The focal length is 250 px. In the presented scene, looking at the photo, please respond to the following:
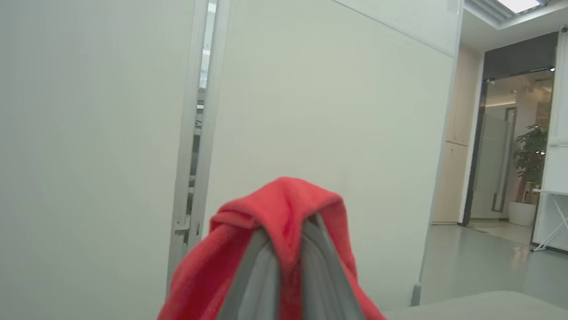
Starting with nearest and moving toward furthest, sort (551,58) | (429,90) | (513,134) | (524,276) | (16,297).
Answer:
(16,297), (429,90), (524,276), (551,58), (513,134)

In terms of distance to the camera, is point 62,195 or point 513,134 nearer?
point 62,195

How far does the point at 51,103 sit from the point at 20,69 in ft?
0.29

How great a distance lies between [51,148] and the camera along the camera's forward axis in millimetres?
551

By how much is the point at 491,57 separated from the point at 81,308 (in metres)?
5.11

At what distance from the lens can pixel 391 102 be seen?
948mm

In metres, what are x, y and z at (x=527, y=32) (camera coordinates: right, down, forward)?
(3.116, -1.637, 3.141)

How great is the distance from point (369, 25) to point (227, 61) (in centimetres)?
52.9

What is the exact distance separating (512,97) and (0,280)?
534.2cm

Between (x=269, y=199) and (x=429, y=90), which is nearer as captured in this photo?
(x=269, y=199)

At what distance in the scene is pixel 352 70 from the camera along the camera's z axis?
2.857ft

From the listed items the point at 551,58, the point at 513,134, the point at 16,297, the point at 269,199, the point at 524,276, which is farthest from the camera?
the point at 513,134

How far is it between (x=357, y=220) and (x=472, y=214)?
375.2cm

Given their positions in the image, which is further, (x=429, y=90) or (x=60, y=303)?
(x=429, y=90)

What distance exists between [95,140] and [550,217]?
4.00 metres

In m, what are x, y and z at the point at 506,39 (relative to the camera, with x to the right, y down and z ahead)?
(3.027, -1.642, 3.373)

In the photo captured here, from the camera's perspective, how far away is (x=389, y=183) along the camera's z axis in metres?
0.97

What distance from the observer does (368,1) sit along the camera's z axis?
0.88m

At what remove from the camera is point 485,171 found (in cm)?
369.8

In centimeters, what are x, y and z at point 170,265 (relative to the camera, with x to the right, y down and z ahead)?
(-30.8, 28.8, 66.7)

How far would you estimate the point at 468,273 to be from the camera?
1.98m

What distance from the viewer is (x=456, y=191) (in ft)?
11.81

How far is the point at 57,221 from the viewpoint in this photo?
1.845 feet
